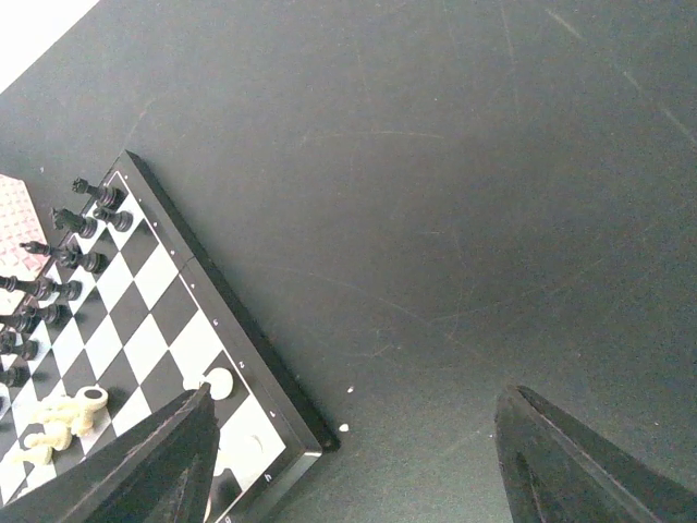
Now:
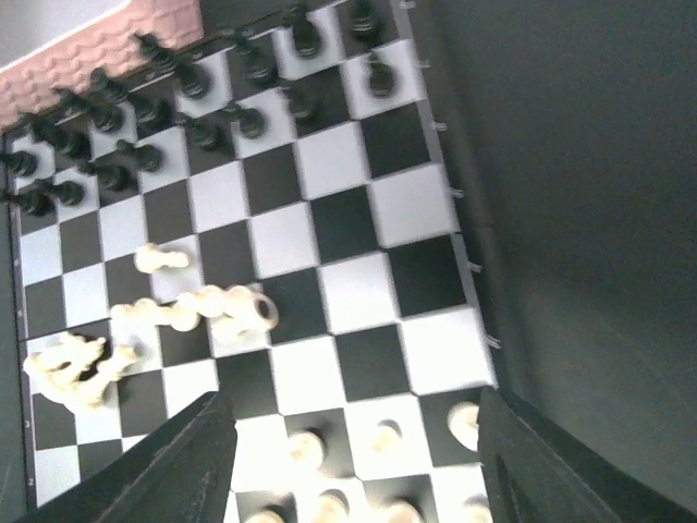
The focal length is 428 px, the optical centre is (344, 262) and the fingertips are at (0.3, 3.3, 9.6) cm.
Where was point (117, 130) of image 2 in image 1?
[14, 345]
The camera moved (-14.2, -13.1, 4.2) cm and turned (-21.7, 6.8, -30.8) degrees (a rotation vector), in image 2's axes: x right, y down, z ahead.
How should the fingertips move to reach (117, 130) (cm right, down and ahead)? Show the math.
In image 1: (14, 345)
Lens distortion: small
With the camera's turn undone = (14, 345) rotated by (21.7, -6.8, 30.8) degrees = (-56, -47)
Shift in y = -47 - 130 = -177 px
Pixels from centre = -47 - 262 = -309 px
Depth = (focal length * move down - pixels from centre * move ahead) / shift = (428 * (-13.1) - (-309) * 4.2) / (-177) = (-5606.8 - (-1297.8)) / (-177) = -4309 / (-177) = 24.3 cm
Right of the camera ~ -13.0 cm
Down from the camera ~ -7.7 cm
From the fingertips = (right, down, depth) - fingertips = (-13.0, -7.7, 24.3) - (0.3, 3.3, 9.6) = (-13.3, -11.0, 14.7) cm
Would the fingertips close on that exact spot? no
